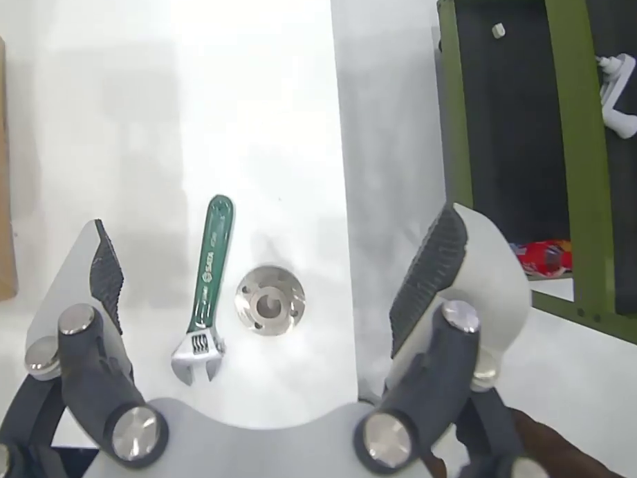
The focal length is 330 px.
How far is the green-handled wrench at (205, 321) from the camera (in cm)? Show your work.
Physical size ≈ 15.4 cm
Opposite edges: (191, 384), (233, 206)
Apparent size = √((233 − 191)² + (384 − 206)²) = 183 px
Depth = focal length × physical size ÷ apparent size = 330 × 15.4 ÷ 183 = 27.8 cm
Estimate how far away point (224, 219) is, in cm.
27.2
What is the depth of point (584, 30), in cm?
39.0
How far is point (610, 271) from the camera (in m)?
0.39
